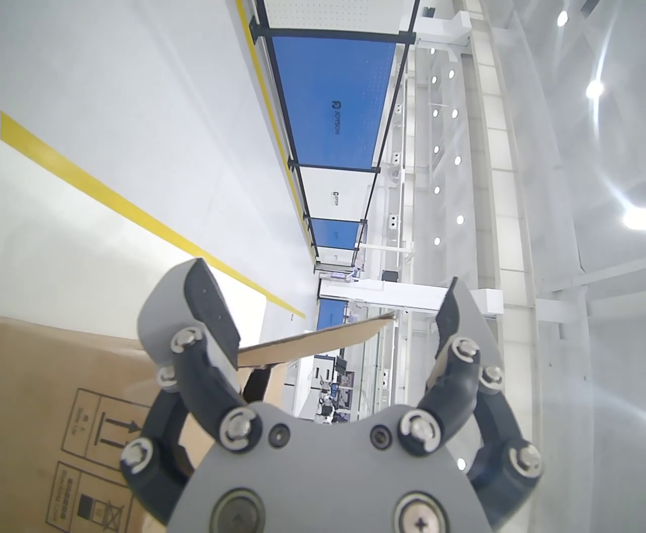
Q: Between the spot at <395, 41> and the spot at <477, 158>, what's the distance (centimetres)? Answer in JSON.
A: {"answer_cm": 470}
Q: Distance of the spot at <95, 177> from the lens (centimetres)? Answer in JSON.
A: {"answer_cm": 78}
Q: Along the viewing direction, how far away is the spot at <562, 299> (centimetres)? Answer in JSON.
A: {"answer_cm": 375}
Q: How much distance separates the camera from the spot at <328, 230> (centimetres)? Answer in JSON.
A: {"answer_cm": 474}
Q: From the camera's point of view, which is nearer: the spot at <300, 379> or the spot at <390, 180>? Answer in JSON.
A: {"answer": "spot at <300, 379>"}
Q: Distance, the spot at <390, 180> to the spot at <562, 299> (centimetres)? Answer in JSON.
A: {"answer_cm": 443}
